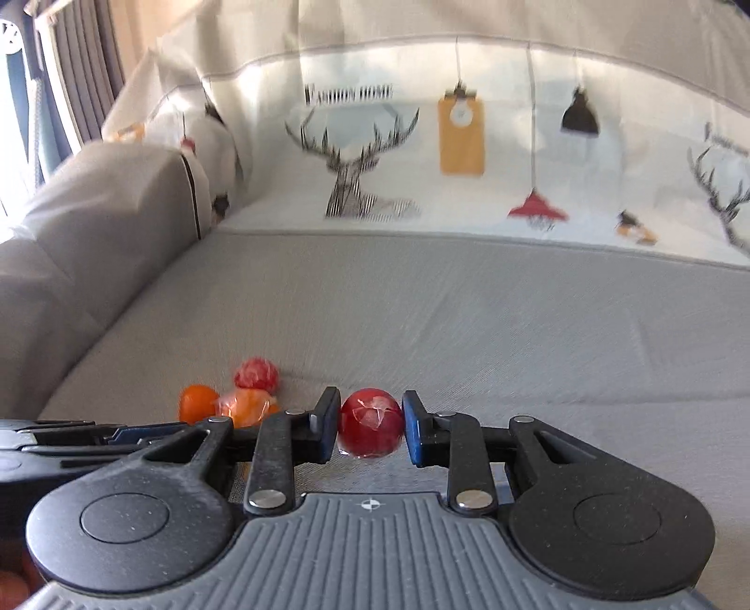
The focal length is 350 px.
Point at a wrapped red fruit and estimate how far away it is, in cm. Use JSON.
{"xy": [371, 427], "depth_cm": 12.0}
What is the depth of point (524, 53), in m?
0.330
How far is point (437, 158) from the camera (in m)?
0.432
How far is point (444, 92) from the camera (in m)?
0.388
